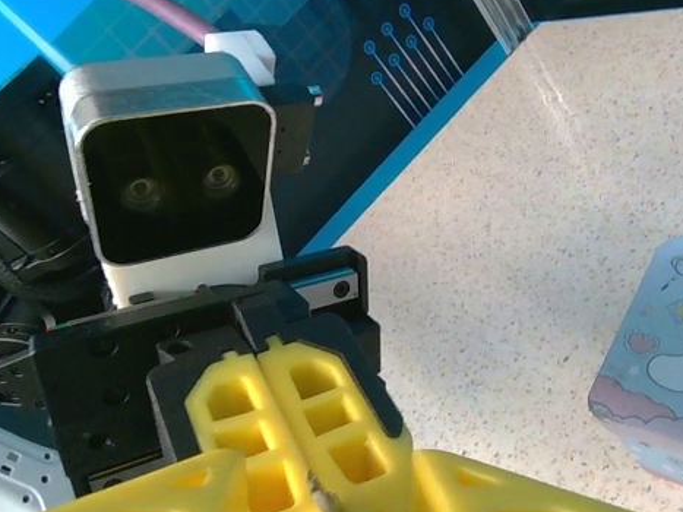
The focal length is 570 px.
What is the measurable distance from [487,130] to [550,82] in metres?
0.091

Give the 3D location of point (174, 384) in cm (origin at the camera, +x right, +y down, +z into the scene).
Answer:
(-3.8, 2.9, 12.8)

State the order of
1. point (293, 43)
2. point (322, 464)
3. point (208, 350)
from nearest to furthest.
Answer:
point (322, 464)
point (208, 350)
point (293, 43)

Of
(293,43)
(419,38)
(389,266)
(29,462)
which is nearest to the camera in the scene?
(29,462)

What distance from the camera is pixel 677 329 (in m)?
0.316

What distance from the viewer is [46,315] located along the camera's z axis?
23.3 centimetres

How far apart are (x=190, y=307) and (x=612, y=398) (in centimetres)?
25.8

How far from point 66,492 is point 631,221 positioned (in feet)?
1.655

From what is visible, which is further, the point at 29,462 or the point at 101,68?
the point at 29,462

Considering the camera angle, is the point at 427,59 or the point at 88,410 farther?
the point at 427,59

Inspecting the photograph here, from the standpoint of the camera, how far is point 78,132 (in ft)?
0.352

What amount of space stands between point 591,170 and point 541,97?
17.6 cm

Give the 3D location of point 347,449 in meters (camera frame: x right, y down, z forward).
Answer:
(0.001, 0.041, 0.121)

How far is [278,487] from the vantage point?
113 mm

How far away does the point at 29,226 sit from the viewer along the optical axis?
193 millimetres

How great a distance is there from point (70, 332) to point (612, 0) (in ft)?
2.568

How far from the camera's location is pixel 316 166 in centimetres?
82.2

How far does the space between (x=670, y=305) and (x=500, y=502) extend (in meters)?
0.306

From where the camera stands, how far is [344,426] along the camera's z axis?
0.125 metres

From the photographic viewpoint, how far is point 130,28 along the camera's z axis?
0.671m

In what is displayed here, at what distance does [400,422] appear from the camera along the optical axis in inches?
5.03

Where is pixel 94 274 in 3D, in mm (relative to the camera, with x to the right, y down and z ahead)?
(-97, 7, 221)

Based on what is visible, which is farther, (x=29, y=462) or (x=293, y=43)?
(x=293, y=43)
